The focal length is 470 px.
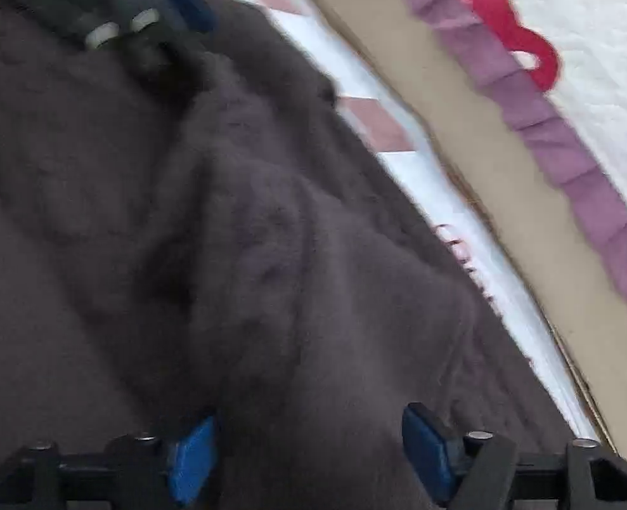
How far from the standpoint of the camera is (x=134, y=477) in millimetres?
74

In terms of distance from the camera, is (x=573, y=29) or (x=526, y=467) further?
(x=573, y=29)

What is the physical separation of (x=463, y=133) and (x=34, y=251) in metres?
0.414

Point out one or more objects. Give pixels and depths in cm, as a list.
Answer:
- dark brown knitted sweater (4, 186): 15.7 cm

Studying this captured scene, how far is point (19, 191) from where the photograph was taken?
6.26 inches

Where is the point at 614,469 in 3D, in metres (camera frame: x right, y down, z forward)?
(0.060, 0.040, 0.072)

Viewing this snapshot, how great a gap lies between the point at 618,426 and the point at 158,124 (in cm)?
49.2

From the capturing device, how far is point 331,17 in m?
0.505

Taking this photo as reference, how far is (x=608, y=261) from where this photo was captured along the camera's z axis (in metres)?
0.386

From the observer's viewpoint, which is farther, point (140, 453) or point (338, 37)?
point (338, 37)

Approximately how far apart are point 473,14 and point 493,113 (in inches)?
4.12

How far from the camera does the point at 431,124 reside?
1.538 ft

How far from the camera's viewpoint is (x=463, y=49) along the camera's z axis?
1.411 ft

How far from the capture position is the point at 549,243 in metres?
0.421

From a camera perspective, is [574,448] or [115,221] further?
[115,221]

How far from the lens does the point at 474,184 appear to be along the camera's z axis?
455 mm

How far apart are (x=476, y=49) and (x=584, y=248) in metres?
0.219

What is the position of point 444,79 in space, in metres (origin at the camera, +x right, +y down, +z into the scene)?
(0.134, -0.183, 0.451)
